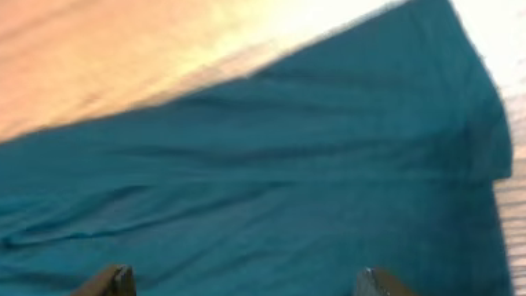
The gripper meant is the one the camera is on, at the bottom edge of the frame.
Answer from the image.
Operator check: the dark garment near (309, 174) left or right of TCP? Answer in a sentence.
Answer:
With respect to the fingers, the dark garment near (309, 174) is located on the right.
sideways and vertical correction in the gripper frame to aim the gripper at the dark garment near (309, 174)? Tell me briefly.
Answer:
Shift 4.6 cm right and 9.5 cm down.
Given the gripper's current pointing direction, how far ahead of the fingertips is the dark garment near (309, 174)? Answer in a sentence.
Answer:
The approach depth from the fingertips to the dark garment near (309, 174) is about 20.7 cm.
